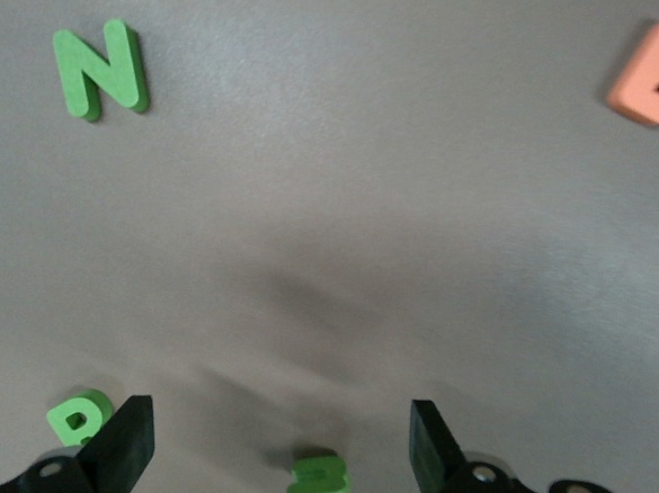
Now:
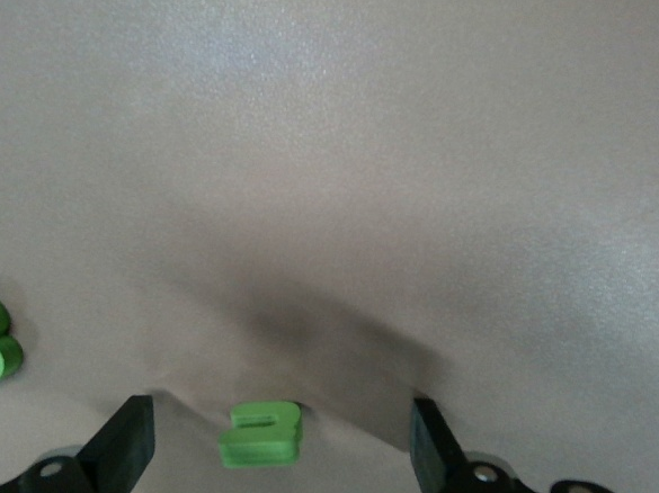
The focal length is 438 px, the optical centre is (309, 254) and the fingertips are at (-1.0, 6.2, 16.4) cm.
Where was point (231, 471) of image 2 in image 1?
out of view
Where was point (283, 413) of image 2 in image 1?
[332, 466]
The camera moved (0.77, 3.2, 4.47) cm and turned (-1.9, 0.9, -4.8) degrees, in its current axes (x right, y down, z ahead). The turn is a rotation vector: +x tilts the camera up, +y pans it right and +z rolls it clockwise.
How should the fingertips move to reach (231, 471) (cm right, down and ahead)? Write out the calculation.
In image 1: out of view, so can't triangulate
Depth ~ 15.5 cm
Right of the camera = (x - centre x) * depth / focal length = (231 - 309) * 15.5 / 438 = -2.8 cm
Down from the camera = (y - centre y) * depth / focal length = (471 - 254) * 15.5 / 438 = 7.7 cm
From the fingertips = (right, down, depth) - fingertips = (-2.8, 7.7, 15.5) - (-1.0, 6.2, 16.4) = (-1.8, 1.5, -0.9) cm
Would closing now pinch that exact spot? maybe
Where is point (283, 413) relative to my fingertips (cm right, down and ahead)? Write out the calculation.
In image 1: (332, 466)
Lens distortion: small
With the camera's turn undone = (332, 466) rotated by (1.9, -0.9, 4.8) degrees = (308, 449)
Disparity in y = 449 - 413 = 36 px
Pixels from centre = 449 - 254 = 195 px
Depth = (focal length * move down - pixels from centre * move ahead) / disparity = (438 * 3.2 - 195 * 4.47) / 36 = (1401.6 - 871.65) / 36 = 529.95 / 36 = 14.7 cm
Right of the camera = (x - centre x) * depth / focal length = (283 - 309) * 14.7 / 438 = -0.9 cm
Down from the camera = (y - centre y) * depth / focal length = (413 - 254) * 14.7 / 438 = 5.3 cm
From the fingertips = (right, down, depth) - fingertips = (-0.9, 5.3, 14.7) - (-1.0, 6.2, 16.4) = (0.1, -0.9, -1.7) cm
Would closing now pinch that exact spot? maybe
